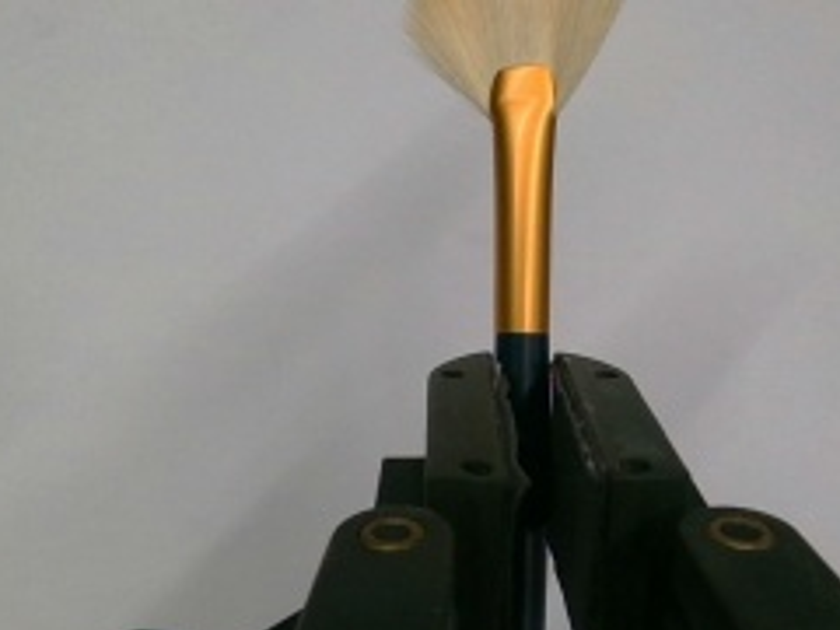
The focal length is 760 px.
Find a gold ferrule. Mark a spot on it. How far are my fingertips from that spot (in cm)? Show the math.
Where the fingertips would meet: pixel (541, 463), depth ~ 11.2 cm
Gold ferrule: pixel (519, 99), depth ~ 8.8 cm
Forward = object depth - fingertip depth = 8.8 - 11.2 = -2.4 cm
Right of the fingertips ~ -0.5 cm
Down from the fingertips ~ -4.4 cm
Total distance = sqrt(forward**2 + right**2 + down**2) = sqrt((-2.4)**2 + (-0.5)**2 + (-4.4)**2) = 5.0 cm
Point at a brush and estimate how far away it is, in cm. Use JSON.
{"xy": [512, 50], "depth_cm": 8.9}
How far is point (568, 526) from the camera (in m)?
0.088
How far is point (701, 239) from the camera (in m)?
0.202
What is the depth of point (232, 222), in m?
0.191
